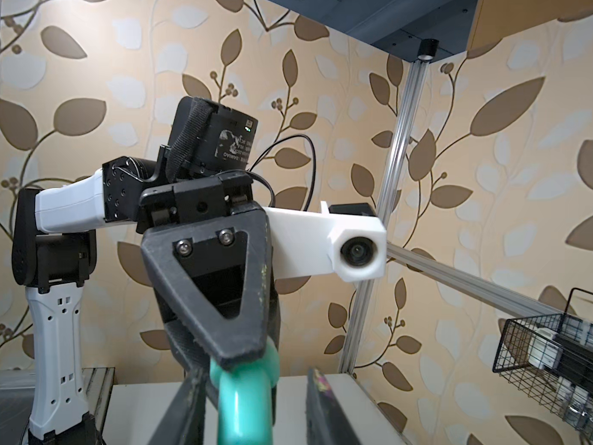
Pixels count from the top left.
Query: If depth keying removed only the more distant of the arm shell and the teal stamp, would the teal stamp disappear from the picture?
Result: no
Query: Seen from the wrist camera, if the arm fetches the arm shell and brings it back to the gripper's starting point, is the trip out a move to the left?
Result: yes
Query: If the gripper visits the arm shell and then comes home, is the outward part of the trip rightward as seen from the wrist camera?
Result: no
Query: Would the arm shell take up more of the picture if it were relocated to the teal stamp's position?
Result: yes
